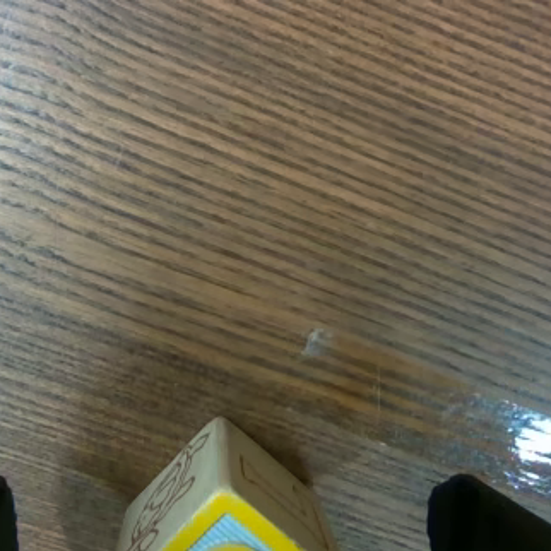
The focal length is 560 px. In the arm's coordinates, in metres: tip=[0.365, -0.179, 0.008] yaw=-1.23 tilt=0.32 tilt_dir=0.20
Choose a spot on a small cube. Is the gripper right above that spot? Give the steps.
Small cube: pixel (195, 512)
Going straight down, the gripper lands at: (228, 506)
Gap right in the image: about -0.006 m
Gap up in the image: about 0.005 m
Image right, in the arm's axes = (cos(yaw), sin(yaw)) = (cos(-1.23), sin(-1.23)) = (0.334, -0.942)
Image up, in the arm's axes = (-sin(yaw), cos(yaw)) = (0.942, 0.334)
Move = gap right * image right + gap up * image up = -0.006 * (0.334, -0.942) + 0.005 * (0.942, 0.334) = (0.003, 0.007) m
Target = tip + move = (0.365, -0.179) + (0.003, 0.007) = (0.368, -0.172) m
Length of the move = sqrt(0.003^2 + 0.007^2) = 0.008 m
Lined up (within 0.02 m)? 0.008 < 0.02, so yes
